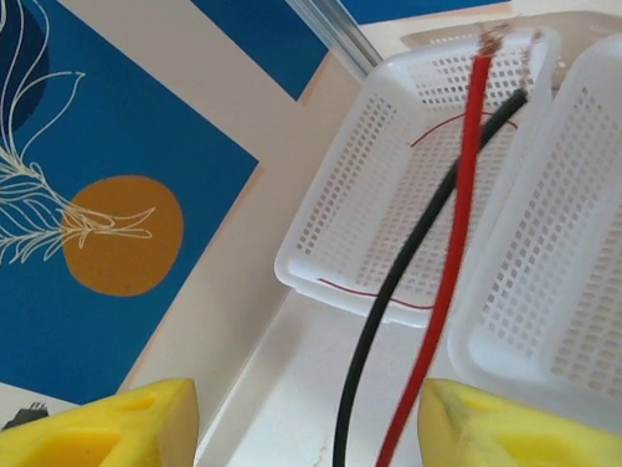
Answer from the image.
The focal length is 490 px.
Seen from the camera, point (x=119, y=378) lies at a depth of 0.665 m.
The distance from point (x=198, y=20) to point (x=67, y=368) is 0.478 m.
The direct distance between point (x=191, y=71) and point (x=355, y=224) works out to 0.296 m.
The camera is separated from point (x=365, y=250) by 0.662 m.
